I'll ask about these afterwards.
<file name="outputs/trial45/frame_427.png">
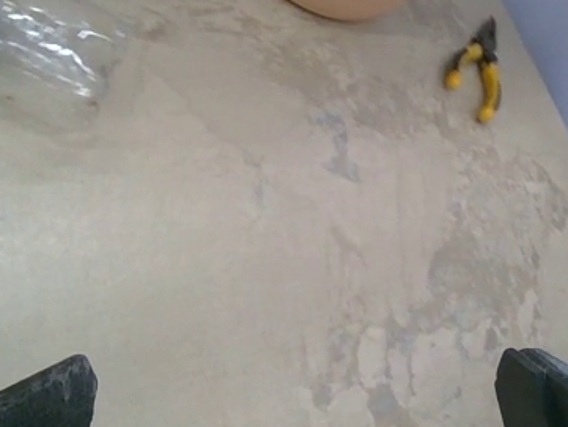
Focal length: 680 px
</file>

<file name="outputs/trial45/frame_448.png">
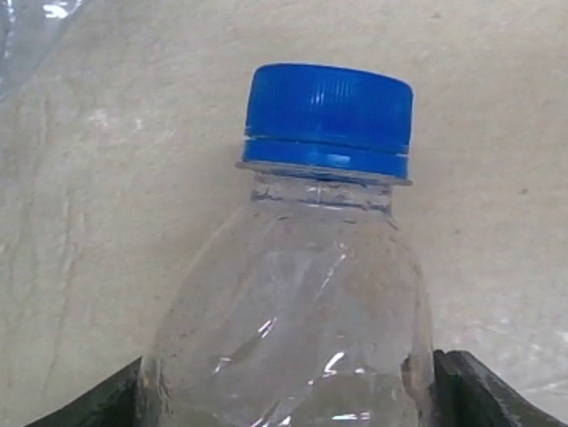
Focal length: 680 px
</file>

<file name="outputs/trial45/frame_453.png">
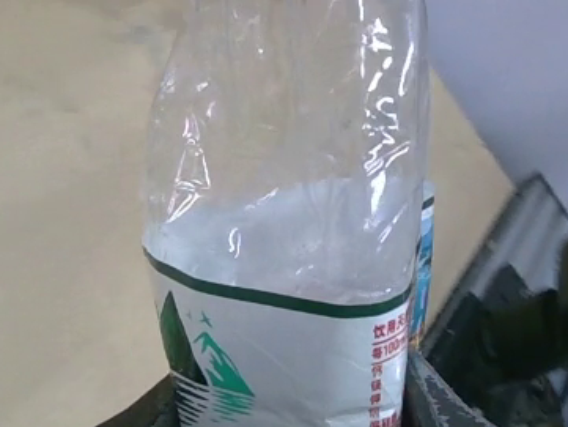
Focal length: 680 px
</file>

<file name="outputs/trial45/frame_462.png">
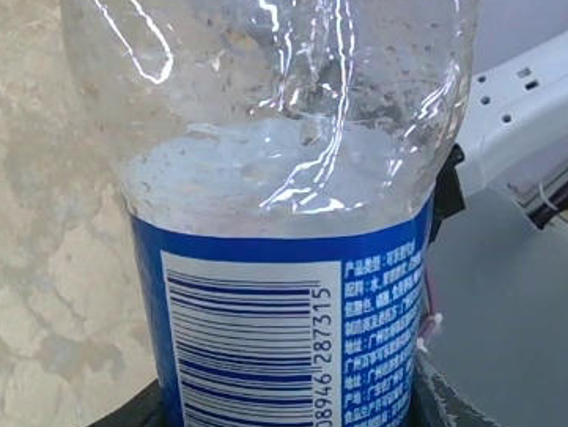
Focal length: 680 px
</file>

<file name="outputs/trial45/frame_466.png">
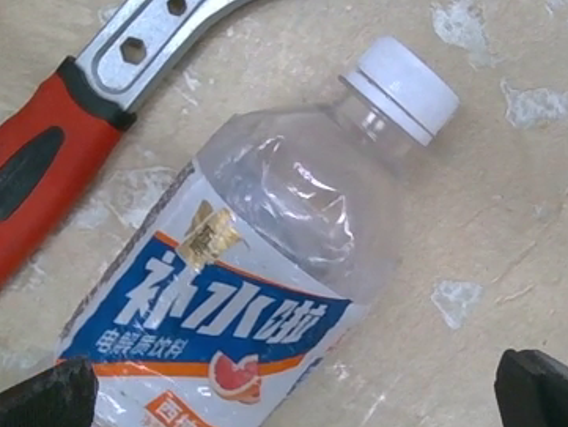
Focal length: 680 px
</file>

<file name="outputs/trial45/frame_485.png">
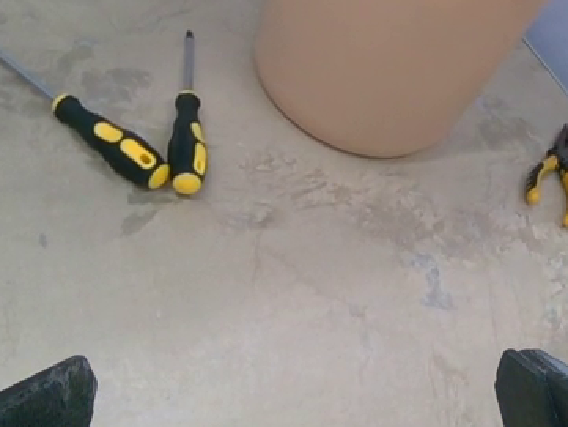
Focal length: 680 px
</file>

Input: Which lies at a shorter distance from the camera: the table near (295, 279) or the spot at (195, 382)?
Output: The spot at (195, 382), by the look of it.
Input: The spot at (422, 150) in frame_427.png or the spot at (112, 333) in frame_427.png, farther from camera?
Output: The farther one is the spot at (422, 150) in frame_427.png.
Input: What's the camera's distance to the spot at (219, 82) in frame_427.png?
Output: Depth: 454 millimetres.
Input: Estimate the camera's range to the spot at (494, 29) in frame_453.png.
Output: 719 millimetres or so.
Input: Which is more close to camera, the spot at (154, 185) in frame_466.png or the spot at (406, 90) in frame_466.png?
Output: That's the spot at (406, 90) in frame_466.png.
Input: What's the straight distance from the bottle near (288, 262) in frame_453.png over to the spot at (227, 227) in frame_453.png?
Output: 10 millimetres
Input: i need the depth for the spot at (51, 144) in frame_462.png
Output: 474 millimetres, roughly.
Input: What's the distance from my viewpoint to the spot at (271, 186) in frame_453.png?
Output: That's 99 millimetres.
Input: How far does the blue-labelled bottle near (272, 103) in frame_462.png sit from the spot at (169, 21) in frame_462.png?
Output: Roughly 16 millimetres in a straight line.
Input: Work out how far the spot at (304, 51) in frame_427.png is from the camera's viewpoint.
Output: Depth: 518 millimetres.
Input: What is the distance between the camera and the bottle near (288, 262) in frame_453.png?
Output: Roughly 97 millimetres.
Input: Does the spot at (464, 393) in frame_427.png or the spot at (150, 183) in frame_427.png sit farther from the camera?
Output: That's the spot at (464, 393) in frame_427.png.
